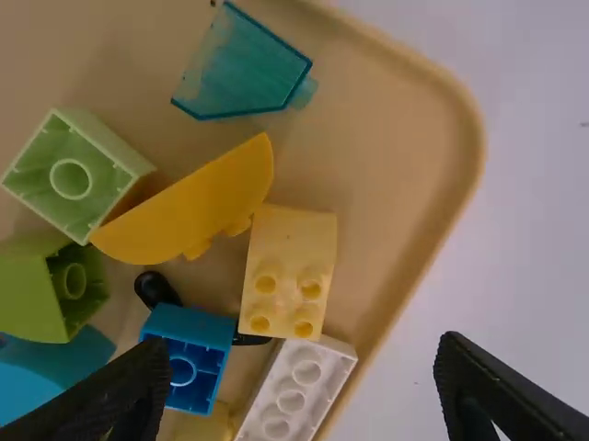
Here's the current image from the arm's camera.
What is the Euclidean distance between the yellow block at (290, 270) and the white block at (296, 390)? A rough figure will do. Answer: 6cm
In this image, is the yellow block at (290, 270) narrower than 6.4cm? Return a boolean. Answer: true
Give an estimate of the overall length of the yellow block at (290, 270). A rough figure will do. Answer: 5cm
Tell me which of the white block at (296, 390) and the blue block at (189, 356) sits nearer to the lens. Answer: the blue block
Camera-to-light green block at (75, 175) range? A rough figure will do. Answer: 12cm
